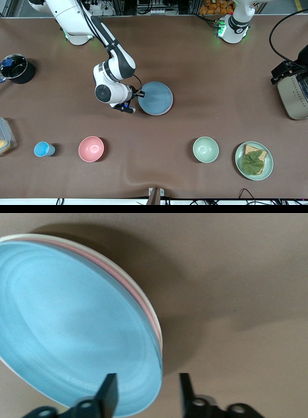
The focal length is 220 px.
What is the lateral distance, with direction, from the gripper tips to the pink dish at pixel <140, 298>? Close to 0.005m left.
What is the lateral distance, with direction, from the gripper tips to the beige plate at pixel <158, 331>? Close to 0.008m right.
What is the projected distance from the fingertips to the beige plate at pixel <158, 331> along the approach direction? Approximately 0.011m.
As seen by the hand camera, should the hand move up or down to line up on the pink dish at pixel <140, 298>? Move up in the image.
